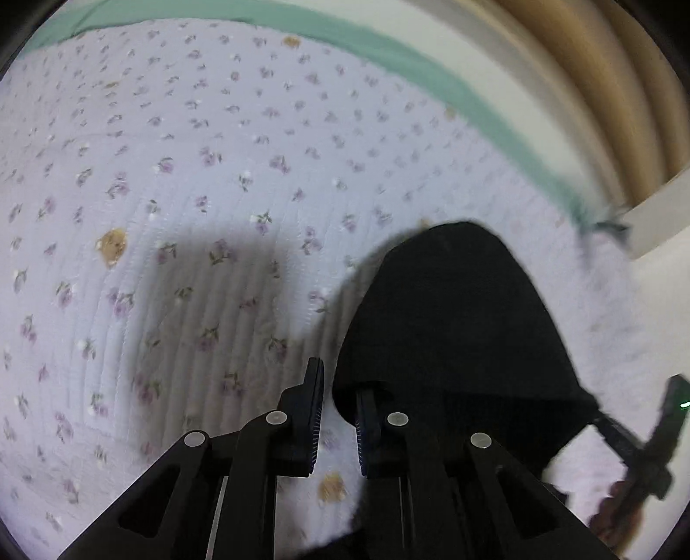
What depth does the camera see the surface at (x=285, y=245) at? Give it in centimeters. 17.2 centimeters
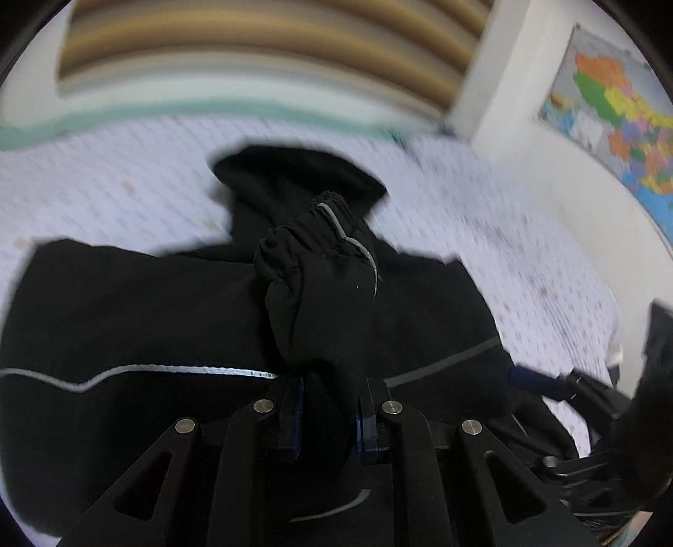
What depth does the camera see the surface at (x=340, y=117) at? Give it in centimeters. 76.0 centimeters
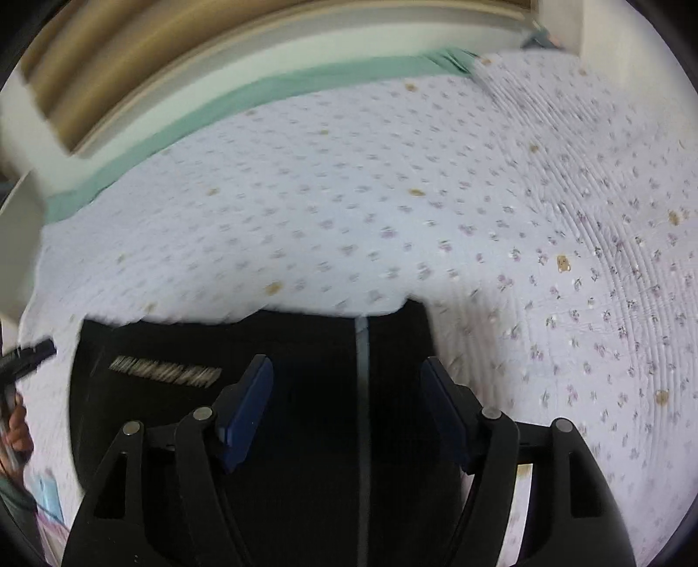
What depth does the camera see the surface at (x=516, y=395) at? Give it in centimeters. 21.8 centimeters
